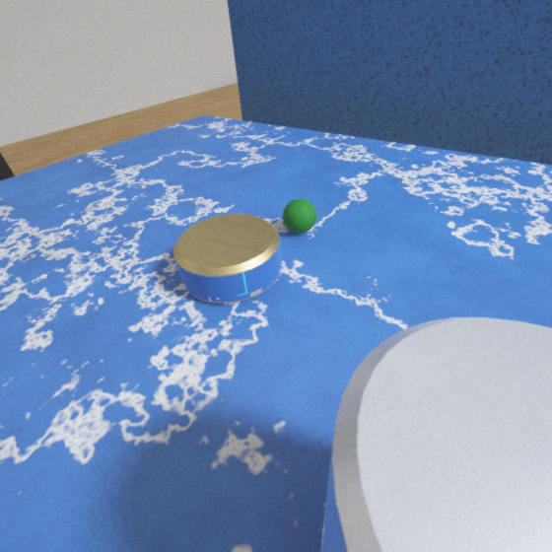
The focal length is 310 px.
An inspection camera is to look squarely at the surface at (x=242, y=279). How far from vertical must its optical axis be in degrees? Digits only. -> 90
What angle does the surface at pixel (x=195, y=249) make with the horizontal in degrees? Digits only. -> 0
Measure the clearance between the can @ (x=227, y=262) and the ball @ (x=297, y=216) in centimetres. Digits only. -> 2.6
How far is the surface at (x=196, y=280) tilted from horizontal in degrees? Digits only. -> 90
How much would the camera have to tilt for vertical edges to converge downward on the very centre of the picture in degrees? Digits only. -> 50
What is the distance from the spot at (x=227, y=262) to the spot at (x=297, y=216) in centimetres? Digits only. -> 9.5
